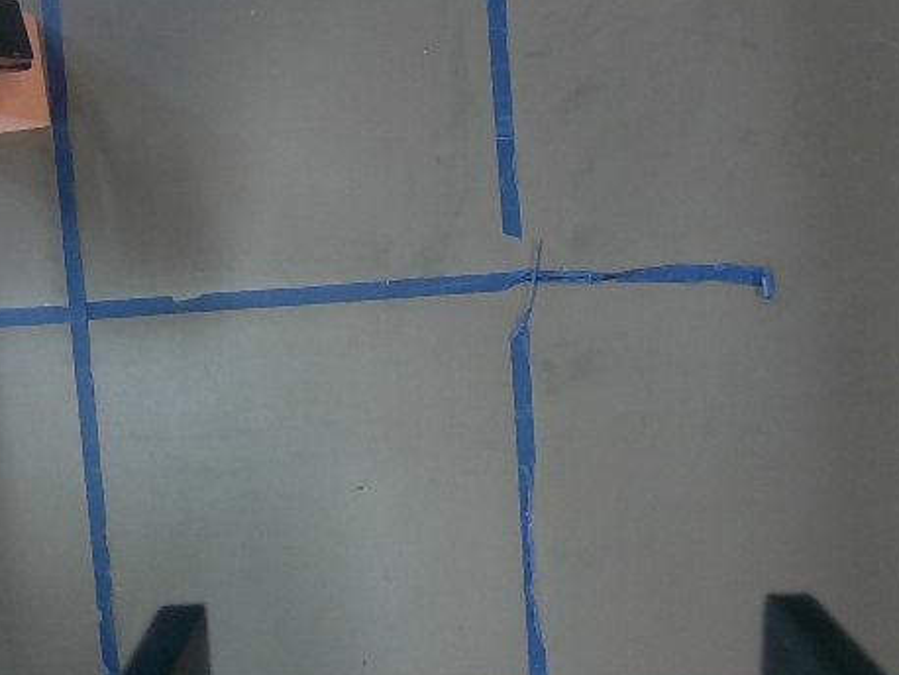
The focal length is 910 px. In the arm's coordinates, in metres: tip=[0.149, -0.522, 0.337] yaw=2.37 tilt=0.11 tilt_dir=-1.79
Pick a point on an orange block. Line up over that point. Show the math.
Orange block: pixel (4, 103)
Going straight down, the gripper lands at: (479, 394)
Offset right in the image ~ -0.235 m
Offset up in the image ~ 0.157 m
Image right, in the arm's axes = (cos(yaw), sin(yaw)) = (cos(2.37), sin(2.37)) = (-0.717, 0.697)
Image up, in the arm's axes = (-sin(yaw), cos(yaw)) = (-0.697, -0.717)
Move = offset right * image right + offset up * image up = -0.235 * (-0.717, 0.697) + 0.157 * (-0.697, -0.717) = (0.059, -0.276) m
New position = tip + move = (0.149, -0.522) + (0.059, -0.276) = (0.208, -0.798) m
Length of the move = sqrt(0.059**2 + (-0.276)**2) = 0.282 m
Lined up before moving (within 0.02 m)? 0.282 >= 0.02, so no
